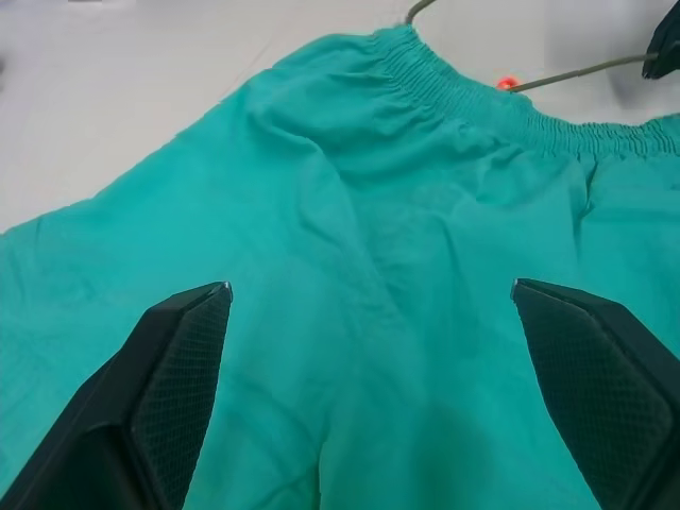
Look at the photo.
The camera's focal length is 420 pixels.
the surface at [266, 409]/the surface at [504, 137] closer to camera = the surface at [266, 409]
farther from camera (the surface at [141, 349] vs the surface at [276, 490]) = the surface at [276, 490]
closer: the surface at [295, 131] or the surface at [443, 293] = the surface at [443, 293]
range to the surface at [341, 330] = 189 mm
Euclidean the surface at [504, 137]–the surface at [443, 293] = 121 mm
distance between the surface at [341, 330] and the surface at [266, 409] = 46 mm
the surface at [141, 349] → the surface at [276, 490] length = 114 mm
